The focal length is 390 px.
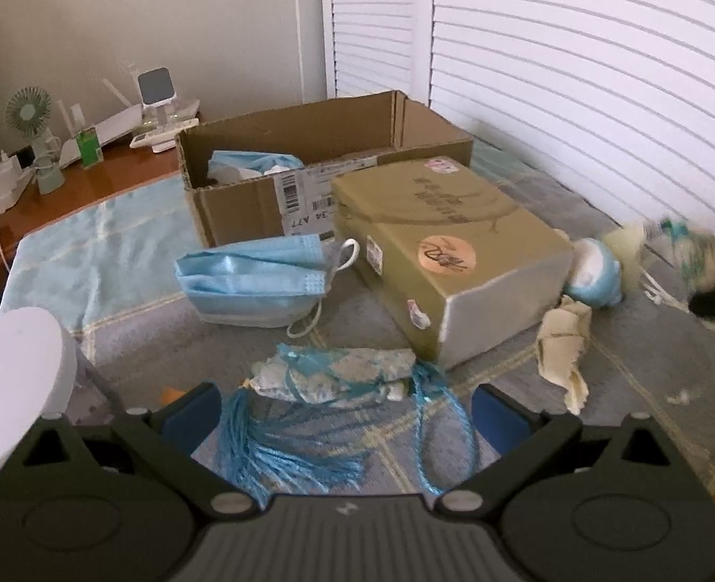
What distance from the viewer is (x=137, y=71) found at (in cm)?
62.2

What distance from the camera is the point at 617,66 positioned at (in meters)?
0.26

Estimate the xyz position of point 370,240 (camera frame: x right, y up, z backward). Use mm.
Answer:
(7, 29, -225)

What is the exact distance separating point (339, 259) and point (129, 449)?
166 millimetres

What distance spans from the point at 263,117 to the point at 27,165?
0.64 m

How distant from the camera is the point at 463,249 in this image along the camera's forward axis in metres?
0.19

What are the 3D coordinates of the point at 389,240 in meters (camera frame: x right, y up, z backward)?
(0.017, 0.026, -0.202)

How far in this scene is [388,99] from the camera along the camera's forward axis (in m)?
0.37

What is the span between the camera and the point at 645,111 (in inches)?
10.04

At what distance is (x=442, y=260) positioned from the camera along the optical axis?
18.3 cm

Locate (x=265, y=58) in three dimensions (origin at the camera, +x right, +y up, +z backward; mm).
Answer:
(-221, 569, -820)

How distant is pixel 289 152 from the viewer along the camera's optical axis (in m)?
0.36

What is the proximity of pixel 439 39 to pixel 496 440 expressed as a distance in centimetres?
53.2

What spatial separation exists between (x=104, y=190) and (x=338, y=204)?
476mm

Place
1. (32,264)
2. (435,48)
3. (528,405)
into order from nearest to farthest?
(528,405)
(32,264)
(435,48)

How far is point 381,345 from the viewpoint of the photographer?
0.729 feet

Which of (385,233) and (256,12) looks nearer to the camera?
(385,233)

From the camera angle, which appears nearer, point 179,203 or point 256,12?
point 179,203

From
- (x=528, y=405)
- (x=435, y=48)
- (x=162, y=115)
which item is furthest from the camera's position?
(x=162, y=115)

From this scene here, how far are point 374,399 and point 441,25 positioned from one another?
0.50 metres

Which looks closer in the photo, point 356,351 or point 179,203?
point 356,351

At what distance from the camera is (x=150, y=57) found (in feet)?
2.23

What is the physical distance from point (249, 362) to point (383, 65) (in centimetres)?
65.4
